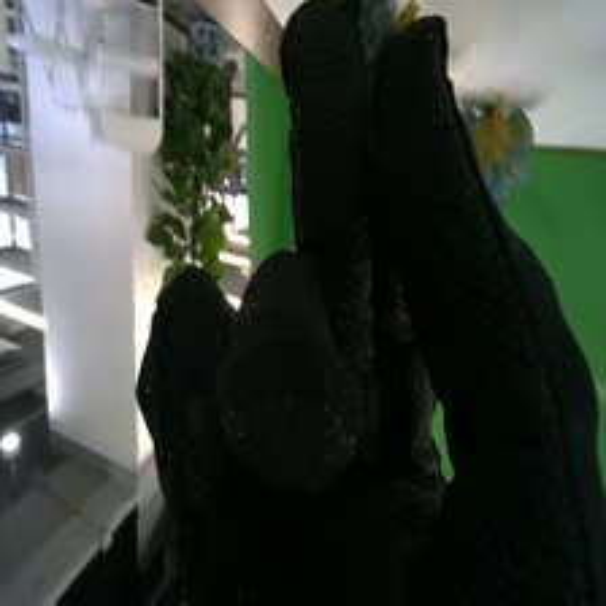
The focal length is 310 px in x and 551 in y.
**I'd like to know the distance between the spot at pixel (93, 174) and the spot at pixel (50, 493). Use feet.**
5.0

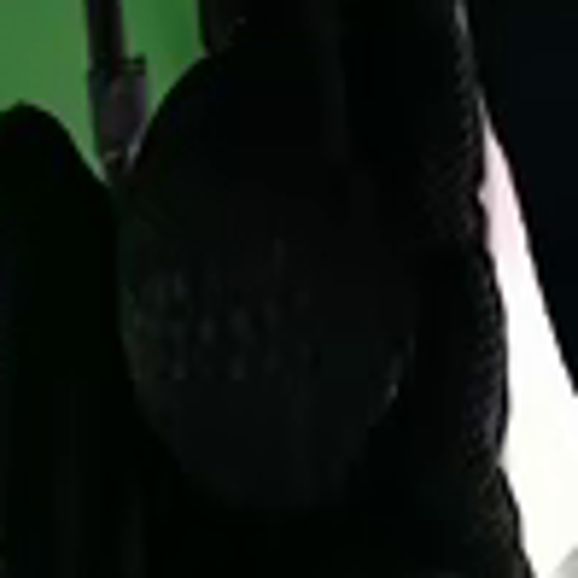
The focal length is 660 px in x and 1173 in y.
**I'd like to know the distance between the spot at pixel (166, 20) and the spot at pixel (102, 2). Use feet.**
3.2

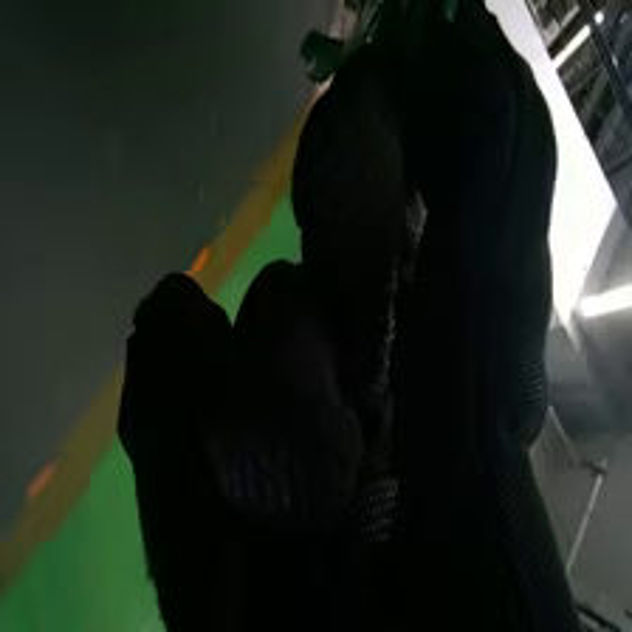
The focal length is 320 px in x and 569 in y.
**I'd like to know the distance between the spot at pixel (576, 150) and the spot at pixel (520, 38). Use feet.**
2.0

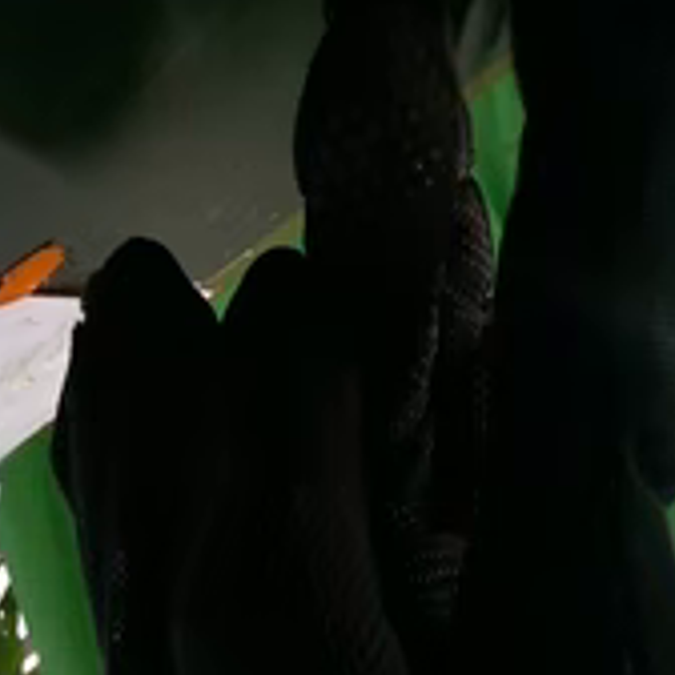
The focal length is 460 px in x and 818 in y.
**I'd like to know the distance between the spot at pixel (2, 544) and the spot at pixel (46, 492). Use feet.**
0.4

